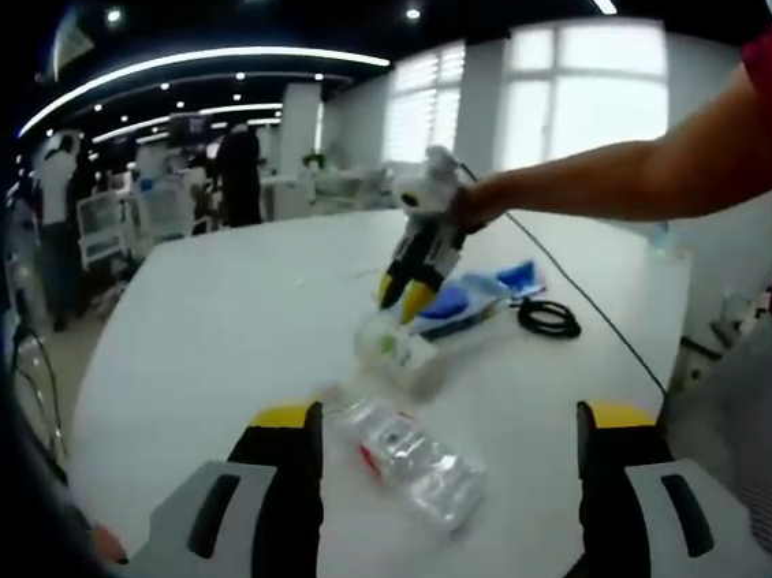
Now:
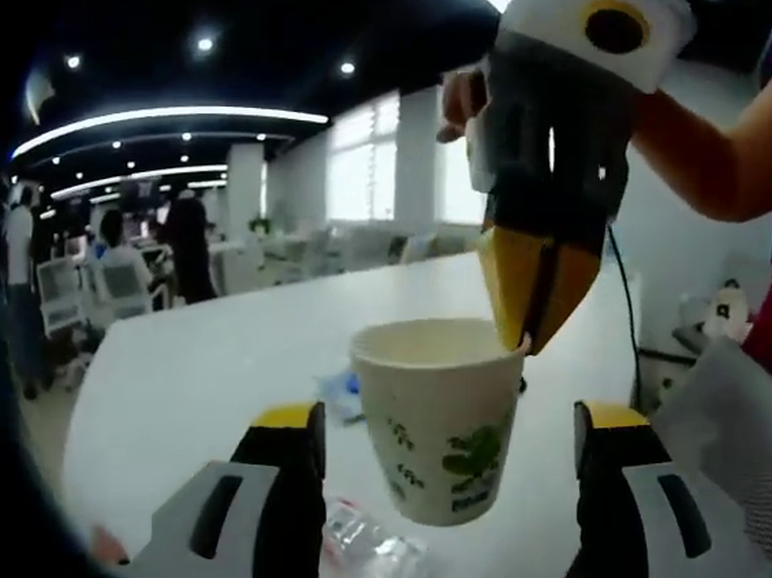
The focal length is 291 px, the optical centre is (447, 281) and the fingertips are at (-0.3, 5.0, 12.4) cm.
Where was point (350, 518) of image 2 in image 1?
[407, 431]
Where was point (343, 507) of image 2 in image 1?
[401, 419]
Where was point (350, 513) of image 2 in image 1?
[408, 425]
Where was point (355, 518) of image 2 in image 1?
[413, 432]
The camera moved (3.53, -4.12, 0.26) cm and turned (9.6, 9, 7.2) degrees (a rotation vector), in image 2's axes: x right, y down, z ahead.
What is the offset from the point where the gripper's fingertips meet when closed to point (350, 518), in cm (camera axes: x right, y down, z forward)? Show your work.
Match in image 1: (407, 431)
Lens distortion: too large to triangulate
Estimated depth ≈ 15.9 cm
Right of the camera ≈ -7.6 cm
Down from the camera ≈ 18.4 cm
From the fingertips = (right, down, depth) - fingertips = (-7.6, 18.4, 15.9) - (-0.3, 5.0, 12.4) = (-7.3, 13.4, 3.5) cm
Between the fingers? no
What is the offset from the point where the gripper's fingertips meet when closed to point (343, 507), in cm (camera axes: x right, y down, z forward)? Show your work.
Match in image 1: (401, 419)
Lens distortion: too large to triangulate
Estimated depth ≈ 16.8 cm
Right of the camera ≈ -8.3 cm
Down from the camera ≈ 18.1 cm
From the fingertips = (right, down, depth) - fingertips = (-8.3, 18.1, 16.8) - (-0.3, 5.0, 12.4) = (-8.0, 13.1, 4.4) cm
Between the fingers? no
